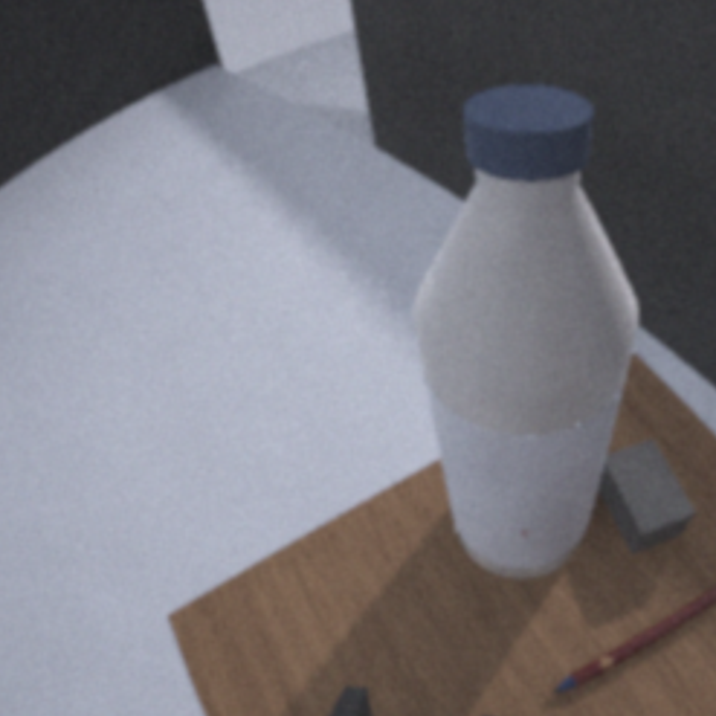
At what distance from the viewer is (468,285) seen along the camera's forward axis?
14.6 cm

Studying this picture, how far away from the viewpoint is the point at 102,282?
0.539 metres

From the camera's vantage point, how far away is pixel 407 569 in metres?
0.274

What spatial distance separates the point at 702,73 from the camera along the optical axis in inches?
18.73

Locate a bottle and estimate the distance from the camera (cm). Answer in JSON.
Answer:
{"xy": [526, 334], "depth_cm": 14.2}

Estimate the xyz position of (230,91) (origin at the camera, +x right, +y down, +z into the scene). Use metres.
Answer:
(-0.222, -0.432, 0.848)

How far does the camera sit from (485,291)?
0.143m

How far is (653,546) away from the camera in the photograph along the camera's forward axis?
0.247 meters

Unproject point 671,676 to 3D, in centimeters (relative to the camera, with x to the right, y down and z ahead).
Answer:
(14.2, 14.6, 20.2)

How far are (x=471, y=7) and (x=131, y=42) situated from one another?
23.04 inches

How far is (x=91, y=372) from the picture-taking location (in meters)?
0.450

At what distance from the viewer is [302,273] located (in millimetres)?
458
